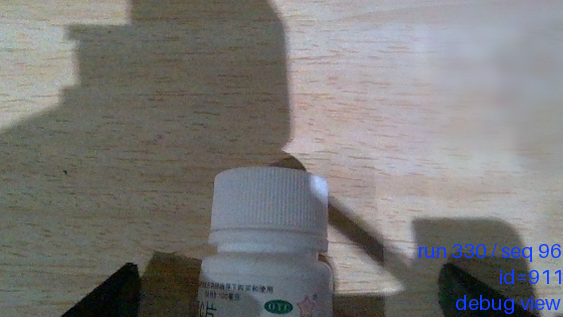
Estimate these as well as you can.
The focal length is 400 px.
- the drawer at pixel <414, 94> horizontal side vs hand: Right
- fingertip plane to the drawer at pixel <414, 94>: 3.3 centimetres
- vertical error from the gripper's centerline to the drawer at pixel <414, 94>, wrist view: Up: 3.7 centimetres
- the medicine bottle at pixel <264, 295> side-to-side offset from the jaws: Left: 0.6 centimetres
